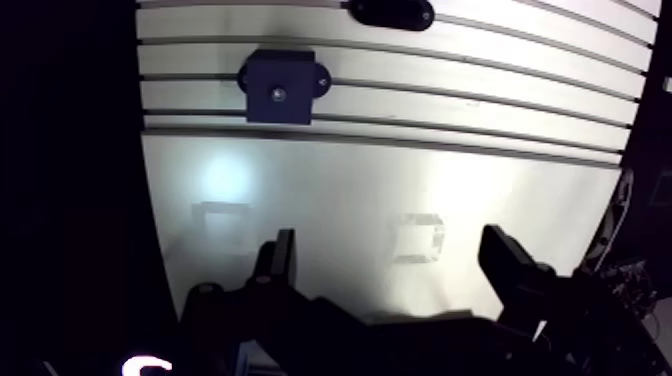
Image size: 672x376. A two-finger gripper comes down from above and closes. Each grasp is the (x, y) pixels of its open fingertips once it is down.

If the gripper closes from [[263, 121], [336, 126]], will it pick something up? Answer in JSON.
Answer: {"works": false, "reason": "finger_hits_object"}

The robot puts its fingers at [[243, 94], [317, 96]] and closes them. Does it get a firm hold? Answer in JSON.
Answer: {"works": true}

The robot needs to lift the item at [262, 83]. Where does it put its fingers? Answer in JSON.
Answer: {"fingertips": [[243, 84], [319, 88]]}

